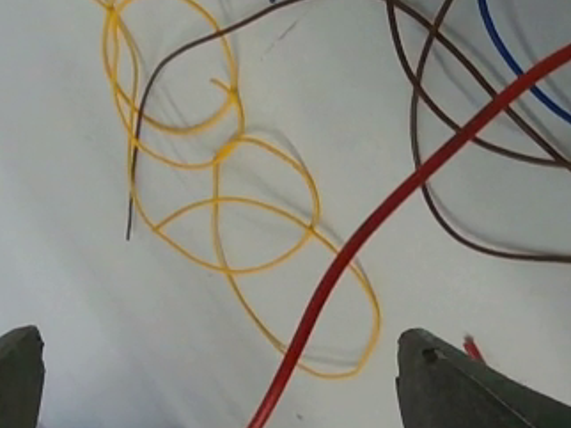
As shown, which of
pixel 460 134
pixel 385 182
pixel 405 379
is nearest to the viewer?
pixel 405 379

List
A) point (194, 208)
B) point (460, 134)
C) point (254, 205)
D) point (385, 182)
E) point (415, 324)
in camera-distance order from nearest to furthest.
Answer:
point (460, 134) → point (385, 182) → point (415, 324) → point (254, 205) → point (194, 208)

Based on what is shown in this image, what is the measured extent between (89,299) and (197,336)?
13.4 cm

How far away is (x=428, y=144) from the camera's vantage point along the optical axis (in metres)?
0.220

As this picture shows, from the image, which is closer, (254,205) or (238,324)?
(254,205)

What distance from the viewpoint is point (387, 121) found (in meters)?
0.228

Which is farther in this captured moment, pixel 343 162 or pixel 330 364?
pixel 330 364

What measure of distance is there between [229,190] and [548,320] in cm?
14.4

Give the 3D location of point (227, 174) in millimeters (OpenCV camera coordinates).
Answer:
(-25, -17, 302)

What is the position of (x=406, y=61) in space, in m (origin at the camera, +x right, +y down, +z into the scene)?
(0.035, -0.045, 0.212)

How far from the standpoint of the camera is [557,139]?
0.191 m

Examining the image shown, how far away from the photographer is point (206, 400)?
42.9cm

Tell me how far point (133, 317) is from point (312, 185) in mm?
227

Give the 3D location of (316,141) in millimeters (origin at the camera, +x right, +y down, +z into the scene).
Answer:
(11, -26, 255)

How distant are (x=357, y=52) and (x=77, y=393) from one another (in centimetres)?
51.3

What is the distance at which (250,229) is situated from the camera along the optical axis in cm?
30.9

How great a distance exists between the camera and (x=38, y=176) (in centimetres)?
45.4

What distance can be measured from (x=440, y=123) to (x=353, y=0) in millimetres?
45

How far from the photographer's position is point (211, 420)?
43.7cm

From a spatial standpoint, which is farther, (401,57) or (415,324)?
(415,324)

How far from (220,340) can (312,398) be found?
0.066m

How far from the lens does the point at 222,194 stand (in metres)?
0.311

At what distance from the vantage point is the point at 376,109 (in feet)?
0.751
